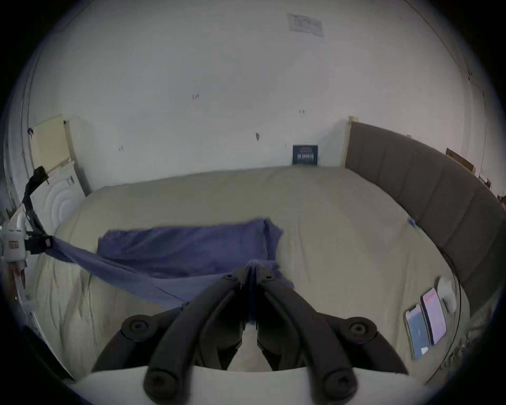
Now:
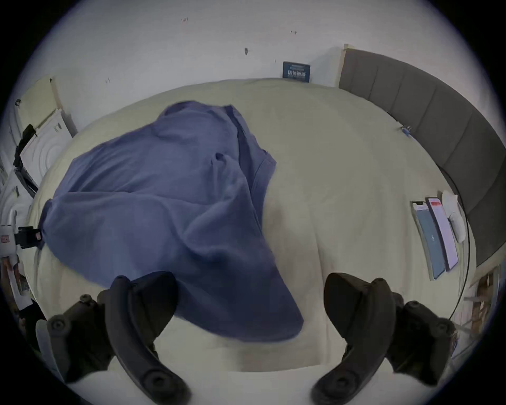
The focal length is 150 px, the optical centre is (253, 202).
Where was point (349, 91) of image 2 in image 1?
[357, 172]
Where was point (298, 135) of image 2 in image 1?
[321, 285]
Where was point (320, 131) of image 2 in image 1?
[338, 271]
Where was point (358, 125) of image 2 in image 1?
[370, 243]
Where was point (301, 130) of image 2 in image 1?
[323, 276]
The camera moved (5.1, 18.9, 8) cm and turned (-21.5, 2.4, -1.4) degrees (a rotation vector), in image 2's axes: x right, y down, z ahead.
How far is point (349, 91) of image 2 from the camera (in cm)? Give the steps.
Match in image 1: (357, 172)
Lens distortion: too large to triangulate
Depth ~ 55.3 cm
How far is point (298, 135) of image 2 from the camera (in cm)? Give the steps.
Match in image 1: (321, 285)
Lens distortion: too large to triangulate
Depth ~ 24.4 cm
